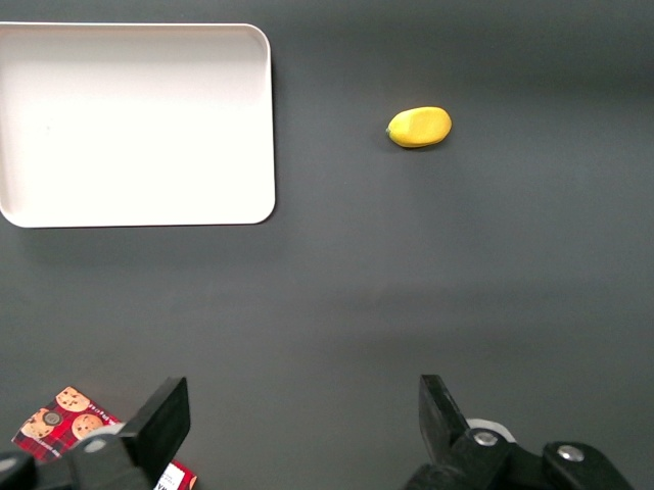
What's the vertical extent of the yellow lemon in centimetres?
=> about 3.0 cm
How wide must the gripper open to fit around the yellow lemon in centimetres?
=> about 5.1 cm
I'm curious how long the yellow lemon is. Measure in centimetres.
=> about 8.9 cm
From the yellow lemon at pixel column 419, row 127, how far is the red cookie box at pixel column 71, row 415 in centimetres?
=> about 63.0 cm
